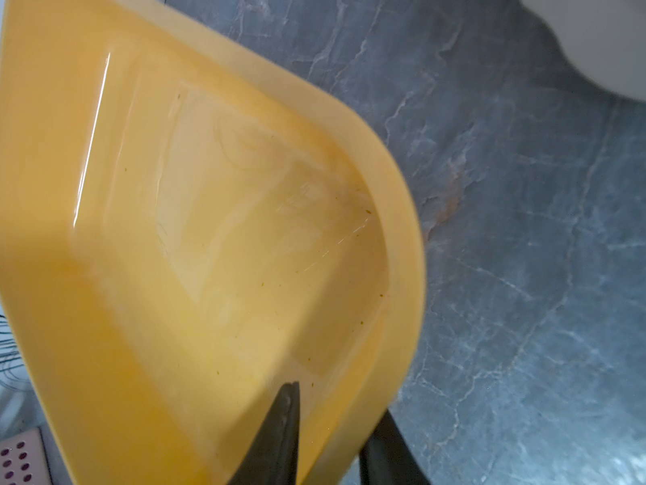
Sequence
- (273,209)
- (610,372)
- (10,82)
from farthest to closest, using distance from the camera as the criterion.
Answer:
(10,82) > (273,209) > (610,372)

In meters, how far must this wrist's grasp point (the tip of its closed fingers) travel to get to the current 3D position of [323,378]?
0.054

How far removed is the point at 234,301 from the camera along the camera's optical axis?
176 mm

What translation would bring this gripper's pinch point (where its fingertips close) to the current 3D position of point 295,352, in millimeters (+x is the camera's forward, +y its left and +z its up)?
(60, 18, -8)

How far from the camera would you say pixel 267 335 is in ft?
0.541

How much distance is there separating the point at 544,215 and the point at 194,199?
0.638 ft

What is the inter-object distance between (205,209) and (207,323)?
7.4 cm

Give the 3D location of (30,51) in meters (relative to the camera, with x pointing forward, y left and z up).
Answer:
(0.182, 0.194, 0.118)

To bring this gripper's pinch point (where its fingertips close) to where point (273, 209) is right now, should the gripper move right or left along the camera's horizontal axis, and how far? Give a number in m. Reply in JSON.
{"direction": "left", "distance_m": 0.031}

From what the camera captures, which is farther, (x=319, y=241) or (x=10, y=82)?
(x=10, y=82)

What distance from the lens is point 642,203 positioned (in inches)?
3.57

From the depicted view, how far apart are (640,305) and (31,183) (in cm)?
37.0

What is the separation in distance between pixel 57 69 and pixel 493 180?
0.939 feet

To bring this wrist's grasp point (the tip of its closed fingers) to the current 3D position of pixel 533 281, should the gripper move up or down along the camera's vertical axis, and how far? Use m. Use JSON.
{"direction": "up", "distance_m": 0.036}

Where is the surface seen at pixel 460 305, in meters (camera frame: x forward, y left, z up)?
(0.121, -0.062, -0.026)

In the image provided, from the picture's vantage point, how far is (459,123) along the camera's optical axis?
0.384ft

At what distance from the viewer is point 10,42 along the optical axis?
17.5 centimetres

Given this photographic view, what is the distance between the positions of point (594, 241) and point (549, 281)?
2.0cm

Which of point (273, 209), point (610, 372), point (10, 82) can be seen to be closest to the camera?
point (610, 372)

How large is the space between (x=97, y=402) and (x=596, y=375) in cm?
26.5

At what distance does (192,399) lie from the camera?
19.1 cm

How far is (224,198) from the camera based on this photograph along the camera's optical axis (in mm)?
173

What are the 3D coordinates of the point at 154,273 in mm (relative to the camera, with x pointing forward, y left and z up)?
(217, 134, -23)

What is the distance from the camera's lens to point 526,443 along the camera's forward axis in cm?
11.1

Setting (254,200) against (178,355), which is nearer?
(254,200)

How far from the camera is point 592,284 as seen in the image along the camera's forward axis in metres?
0.098
